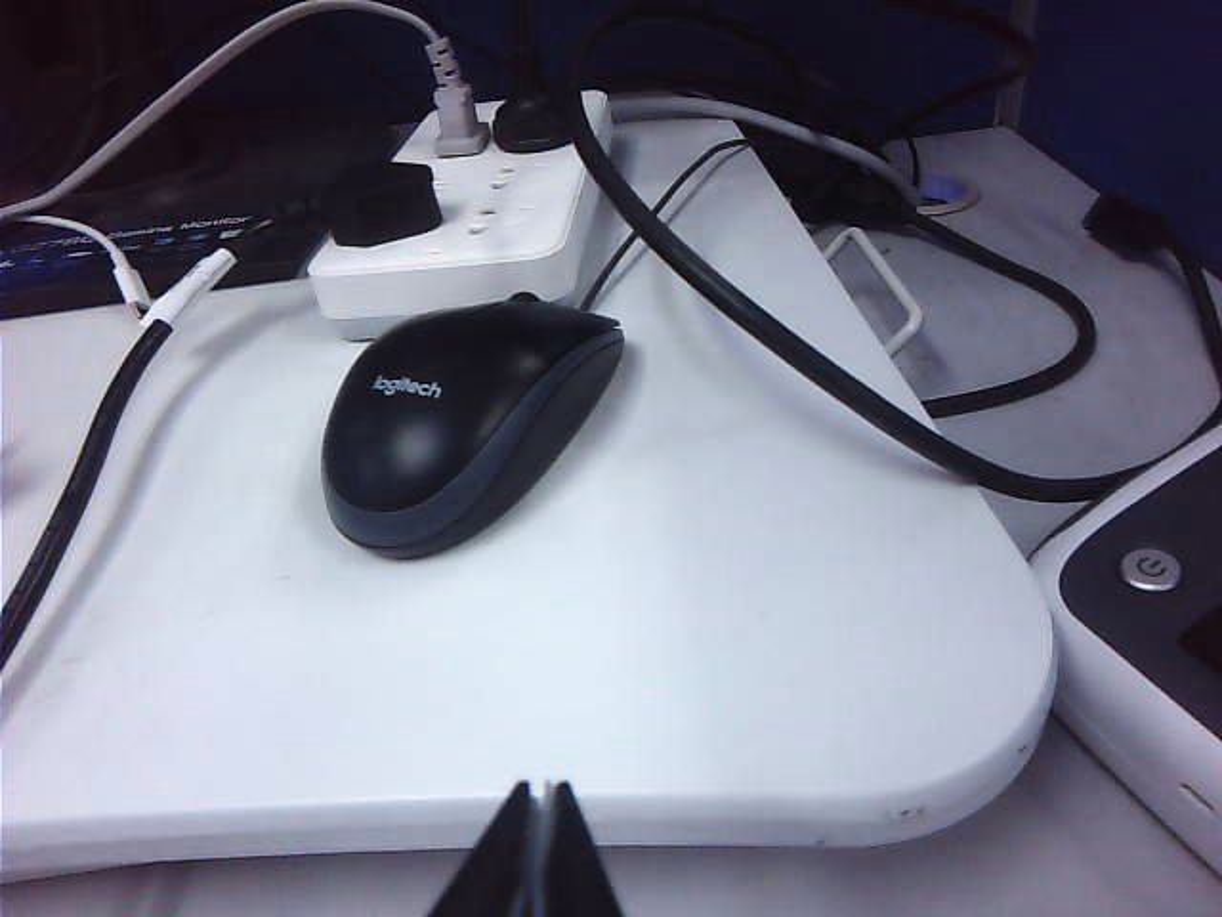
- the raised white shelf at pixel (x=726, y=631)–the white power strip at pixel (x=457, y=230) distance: 183 millimeters
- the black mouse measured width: 58 millimeters
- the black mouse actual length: 89 millimeters
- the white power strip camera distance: 304 millimeters
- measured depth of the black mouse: 211 millimeters
